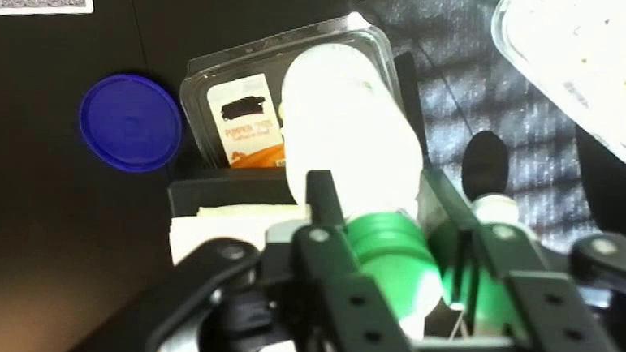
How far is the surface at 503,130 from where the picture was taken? 19.8 inches
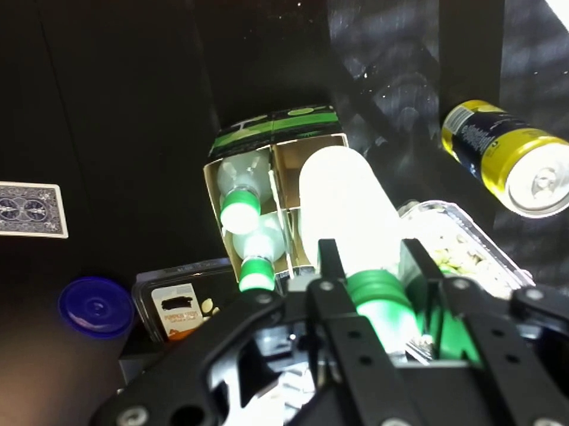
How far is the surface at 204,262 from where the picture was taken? 19.4 inches
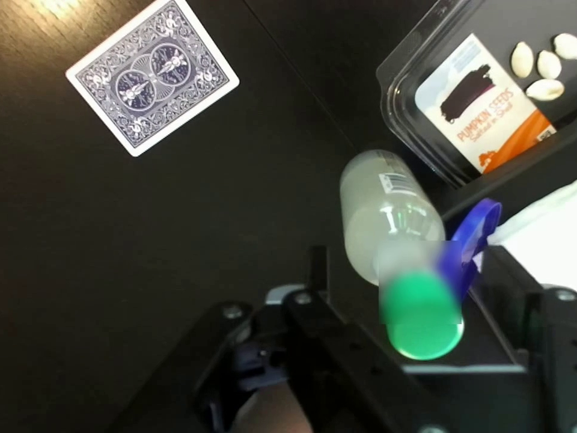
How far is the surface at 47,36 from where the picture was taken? 11.1 inches
